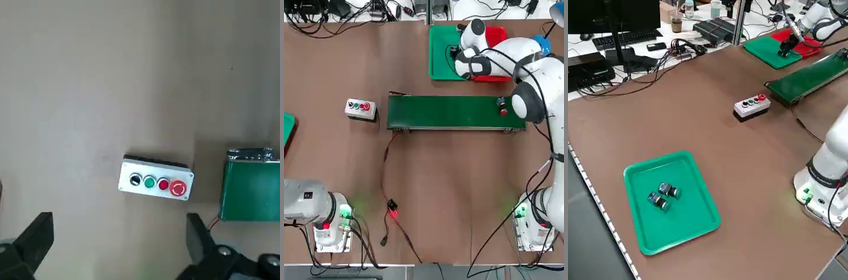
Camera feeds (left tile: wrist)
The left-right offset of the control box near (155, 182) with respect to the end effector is 0.054 metres to the right.
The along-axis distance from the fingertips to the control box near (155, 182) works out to 0.361 metres.
